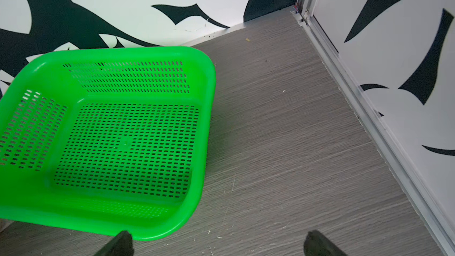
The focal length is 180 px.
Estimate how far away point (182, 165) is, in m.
0.335
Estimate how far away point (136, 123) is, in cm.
38.5
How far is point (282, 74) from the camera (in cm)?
38.0
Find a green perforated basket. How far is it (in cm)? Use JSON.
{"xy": [91, 147], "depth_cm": 38.1}
